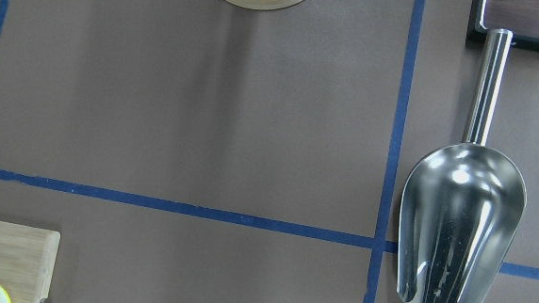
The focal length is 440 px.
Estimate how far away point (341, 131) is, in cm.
40.4
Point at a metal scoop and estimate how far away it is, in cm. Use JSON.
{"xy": [458, 234], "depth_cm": 35.5}
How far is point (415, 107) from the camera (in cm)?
40.3
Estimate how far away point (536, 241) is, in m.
0.39
